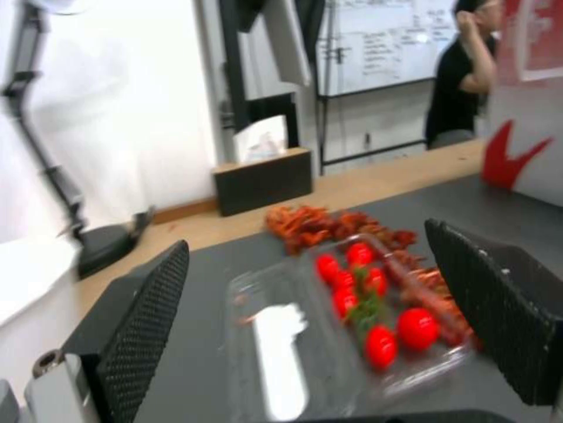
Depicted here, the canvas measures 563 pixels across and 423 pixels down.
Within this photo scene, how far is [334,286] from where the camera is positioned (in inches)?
13.33

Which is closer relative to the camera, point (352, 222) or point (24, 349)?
point (24, 349)

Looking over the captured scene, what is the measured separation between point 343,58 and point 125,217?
2.279m

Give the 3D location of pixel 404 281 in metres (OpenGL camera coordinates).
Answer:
(0.137, -0.055, -0.314)

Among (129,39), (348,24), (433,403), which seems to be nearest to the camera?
(433,403)

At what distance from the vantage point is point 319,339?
11.19 inches

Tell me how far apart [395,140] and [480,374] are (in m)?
3.100

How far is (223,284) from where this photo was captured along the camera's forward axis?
41.4 centimetres

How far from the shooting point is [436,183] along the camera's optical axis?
1.955 feet

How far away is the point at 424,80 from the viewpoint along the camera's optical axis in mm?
2745

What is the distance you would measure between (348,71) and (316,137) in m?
0.535

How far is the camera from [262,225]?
56.8 centimetres

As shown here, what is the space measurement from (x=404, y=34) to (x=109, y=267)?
9.227ft

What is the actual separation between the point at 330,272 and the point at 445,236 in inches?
9.94

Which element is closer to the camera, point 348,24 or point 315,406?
point 315,406

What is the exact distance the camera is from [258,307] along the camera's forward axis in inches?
13.76

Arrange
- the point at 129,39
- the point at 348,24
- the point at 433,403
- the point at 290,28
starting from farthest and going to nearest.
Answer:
the point at 348,24 > the point at 290,28 > the point at 129,39 > the point at 433,403

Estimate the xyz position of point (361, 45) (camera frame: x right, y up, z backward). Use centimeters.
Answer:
(71.8, 111.5, -251.1)

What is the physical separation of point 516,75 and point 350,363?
483 mm

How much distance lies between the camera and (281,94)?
2.703m

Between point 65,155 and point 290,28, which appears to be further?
point 290,28

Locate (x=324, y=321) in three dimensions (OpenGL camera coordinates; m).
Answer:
(0.045, -0.081, -0.292)

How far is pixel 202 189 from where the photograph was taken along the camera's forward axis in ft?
2.280
